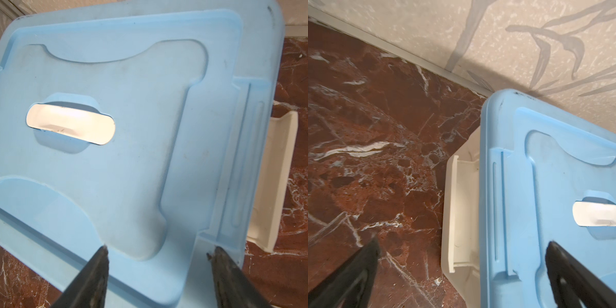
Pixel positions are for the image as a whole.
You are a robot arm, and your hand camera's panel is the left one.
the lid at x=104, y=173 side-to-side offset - 42 mm left
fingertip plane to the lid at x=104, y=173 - 60 mm
